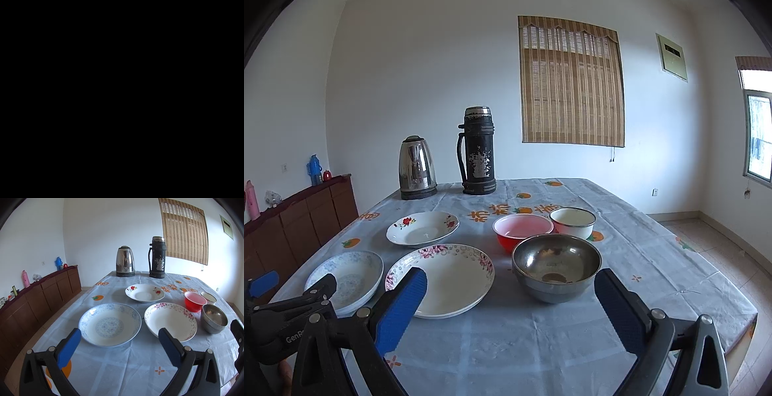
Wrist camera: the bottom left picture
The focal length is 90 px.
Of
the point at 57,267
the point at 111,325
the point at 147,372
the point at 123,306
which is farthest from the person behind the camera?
the point at 57,267

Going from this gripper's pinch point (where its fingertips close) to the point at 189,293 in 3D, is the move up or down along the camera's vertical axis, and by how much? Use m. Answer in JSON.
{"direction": "up", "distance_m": 0.074}

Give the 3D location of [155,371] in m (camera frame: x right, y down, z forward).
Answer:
(0.078, 0.148, 0.147)

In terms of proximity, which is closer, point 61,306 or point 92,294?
point 92,294

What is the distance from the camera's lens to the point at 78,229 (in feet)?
5.500

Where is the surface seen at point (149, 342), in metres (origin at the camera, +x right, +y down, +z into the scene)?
(0.079, 0.105, 0.216)

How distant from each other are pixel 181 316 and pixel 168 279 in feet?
1.593

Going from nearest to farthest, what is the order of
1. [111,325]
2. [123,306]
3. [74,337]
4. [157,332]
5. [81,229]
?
[74,337], [157,332], [111,325], [123,306], [81,229]

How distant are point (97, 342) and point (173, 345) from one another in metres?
0.187

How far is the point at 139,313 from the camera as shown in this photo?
1.062 ft

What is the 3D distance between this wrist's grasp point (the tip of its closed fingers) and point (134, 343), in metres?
0.120

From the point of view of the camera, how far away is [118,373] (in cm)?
15.4

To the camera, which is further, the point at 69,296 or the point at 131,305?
the point at 69,296

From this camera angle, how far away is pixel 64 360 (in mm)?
62

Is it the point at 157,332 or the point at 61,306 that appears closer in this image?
the point at 157,332

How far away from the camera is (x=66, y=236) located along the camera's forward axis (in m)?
1.836

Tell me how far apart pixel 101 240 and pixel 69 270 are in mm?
1054

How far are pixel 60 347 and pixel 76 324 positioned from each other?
24.3cm

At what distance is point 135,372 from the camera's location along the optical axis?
0.504ft

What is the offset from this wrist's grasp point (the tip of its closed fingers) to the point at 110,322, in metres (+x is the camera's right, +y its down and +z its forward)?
(-0.026, 0.028, 0.156)

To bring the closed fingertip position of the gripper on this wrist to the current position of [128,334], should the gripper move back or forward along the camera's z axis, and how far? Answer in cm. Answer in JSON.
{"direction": "forward", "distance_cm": 10.6}

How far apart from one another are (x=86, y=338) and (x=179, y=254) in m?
2.179

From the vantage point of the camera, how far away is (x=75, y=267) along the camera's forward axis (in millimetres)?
2170

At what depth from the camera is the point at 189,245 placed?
1285 millimetres

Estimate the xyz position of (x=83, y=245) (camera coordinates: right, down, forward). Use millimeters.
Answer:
(-894, -1414, 1922)

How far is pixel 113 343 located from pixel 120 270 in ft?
2.012

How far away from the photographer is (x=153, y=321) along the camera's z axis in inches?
10.80
